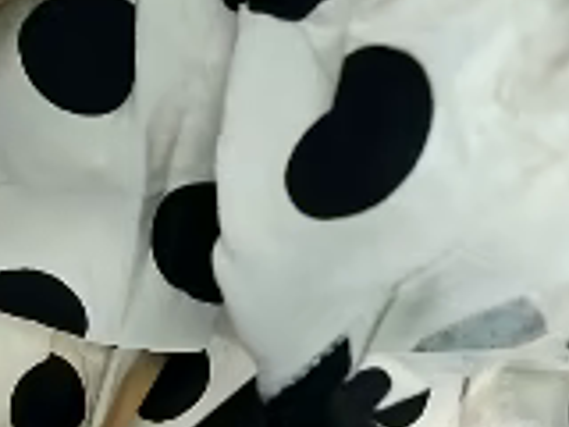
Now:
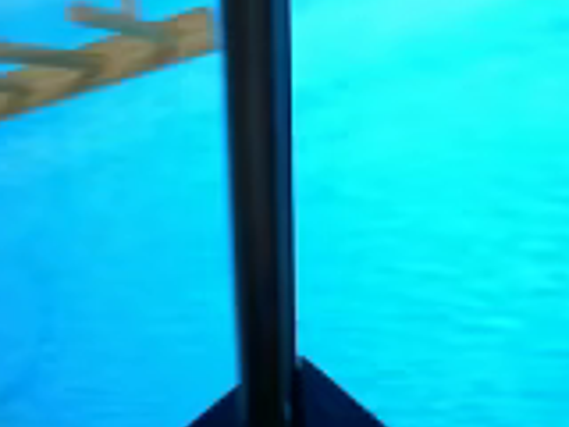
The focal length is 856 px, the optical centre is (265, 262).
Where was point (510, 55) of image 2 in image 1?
out of view
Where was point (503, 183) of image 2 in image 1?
out of view
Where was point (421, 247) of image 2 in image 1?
out of view
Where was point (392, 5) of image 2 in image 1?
out of view
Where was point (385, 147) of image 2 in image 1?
out of view
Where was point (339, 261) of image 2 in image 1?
out of view
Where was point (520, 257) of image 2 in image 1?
out of view
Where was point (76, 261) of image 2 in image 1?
out of view
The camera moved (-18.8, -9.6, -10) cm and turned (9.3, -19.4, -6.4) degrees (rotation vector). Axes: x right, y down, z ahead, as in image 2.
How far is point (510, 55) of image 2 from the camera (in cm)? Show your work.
In image 1: out of view, so can't triangulate
Depth ≈ 35.0 cm
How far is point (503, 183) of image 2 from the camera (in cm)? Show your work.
In image 1: out of view, so can't triangulate
Depth ≈ 35.8 cm
